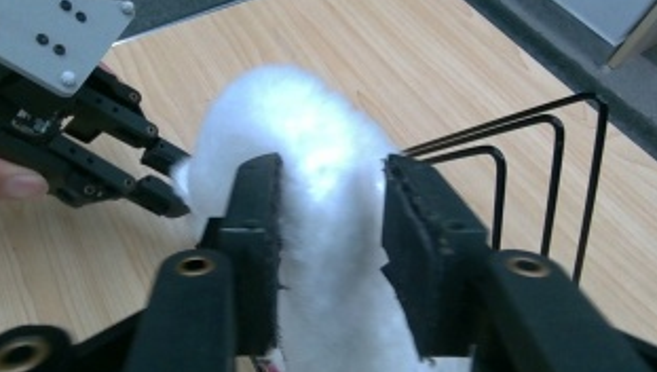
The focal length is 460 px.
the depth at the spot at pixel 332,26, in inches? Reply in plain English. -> From where the picture was taken, the spot at pixel 332,26 is about 18.0 inches away.
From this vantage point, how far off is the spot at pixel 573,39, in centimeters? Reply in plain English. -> In camera coordinates, the spot at pixel 573,39 has a depth of 136.9 centimeters.
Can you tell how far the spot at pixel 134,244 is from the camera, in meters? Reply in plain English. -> The depth of the spot at pixel 134,244 is 0.317 meters.
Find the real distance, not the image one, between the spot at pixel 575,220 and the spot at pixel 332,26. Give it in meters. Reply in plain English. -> Measured point to point, the spot at pixel 575,220 and the spot at pixel 332,26 are 0.277 meters apart.
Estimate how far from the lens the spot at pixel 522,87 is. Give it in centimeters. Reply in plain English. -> Along the camera's viewing axis, the spot at pixel 522,87 is 43.9 centimeters out.
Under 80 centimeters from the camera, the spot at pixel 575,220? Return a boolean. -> true
